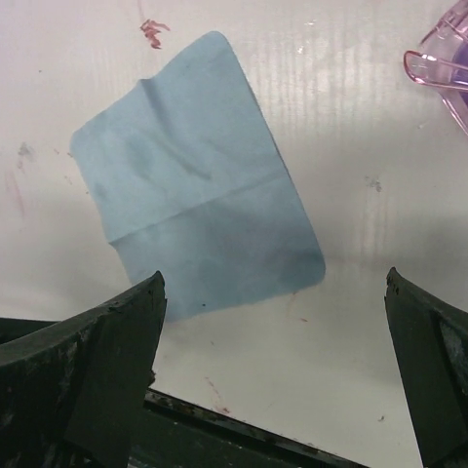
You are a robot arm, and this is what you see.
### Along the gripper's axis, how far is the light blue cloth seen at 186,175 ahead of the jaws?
About 8.2 cm.

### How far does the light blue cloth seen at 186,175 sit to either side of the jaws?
5.1 cm to the left.

